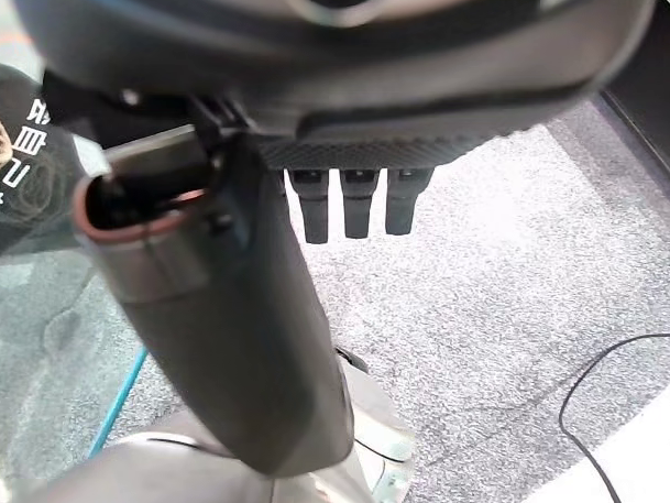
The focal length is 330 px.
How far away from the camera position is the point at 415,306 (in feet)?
1.89

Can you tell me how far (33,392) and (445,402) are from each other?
701 mm

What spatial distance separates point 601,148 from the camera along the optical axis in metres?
0.65

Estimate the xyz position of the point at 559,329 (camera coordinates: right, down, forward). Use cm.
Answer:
(37.3, 13.1, 56.3)

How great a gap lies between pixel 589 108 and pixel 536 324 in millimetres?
445

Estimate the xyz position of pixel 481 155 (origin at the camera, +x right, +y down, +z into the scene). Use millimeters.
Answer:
(278, -181, 650)

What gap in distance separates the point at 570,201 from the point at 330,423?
0.69 meters

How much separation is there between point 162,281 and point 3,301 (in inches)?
31.50

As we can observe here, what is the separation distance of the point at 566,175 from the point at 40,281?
3.259 feet

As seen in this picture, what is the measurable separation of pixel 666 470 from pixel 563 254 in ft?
1.19

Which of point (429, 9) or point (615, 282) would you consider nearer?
point (429, 9)

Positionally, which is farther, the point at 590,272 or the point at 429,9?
the point at 590,272

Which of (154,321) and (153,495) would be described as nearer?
(154,321)

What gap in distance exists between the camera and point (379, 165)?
8.5 cm

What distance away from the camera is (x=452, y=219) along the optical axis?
61.6 cm

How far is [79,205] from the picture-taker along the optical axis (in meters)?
0.06

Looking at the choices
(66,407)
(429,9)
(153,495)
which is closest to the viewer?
(429,9)

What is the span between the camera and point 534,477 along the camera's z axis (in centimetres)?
51.2

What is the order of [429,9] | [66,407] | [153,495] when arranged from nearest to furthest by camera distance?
1. [429,9]
2. [153,495]
3. [66,407]

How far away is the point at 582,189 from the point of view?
628 millimetres

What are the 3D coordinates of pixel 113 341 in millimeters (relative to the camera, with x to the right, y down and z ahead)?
(-391, 160, 578)

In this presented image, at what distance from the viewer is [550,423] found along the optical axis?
0.53 meters

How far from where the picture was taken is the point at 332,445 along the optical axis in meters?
0.10
